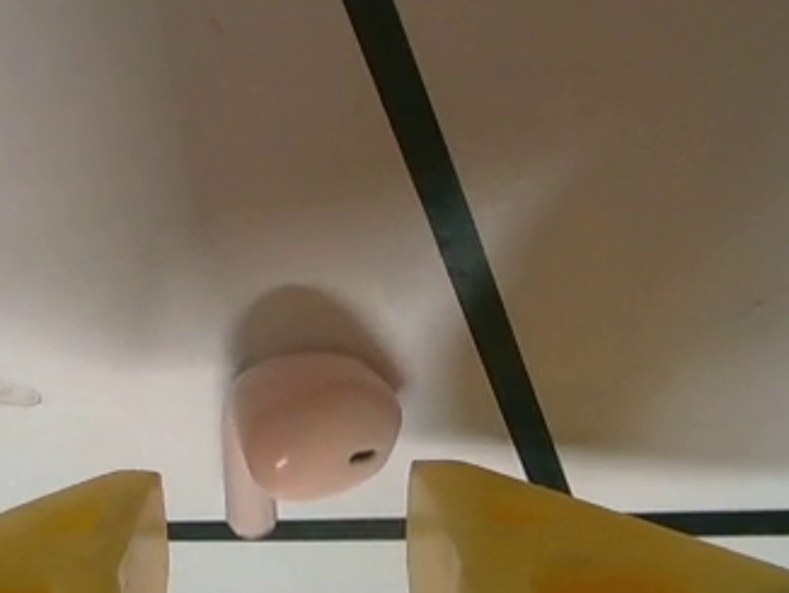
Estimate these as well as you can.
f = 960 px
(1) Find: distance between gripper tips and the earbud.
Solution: 1.0 cm
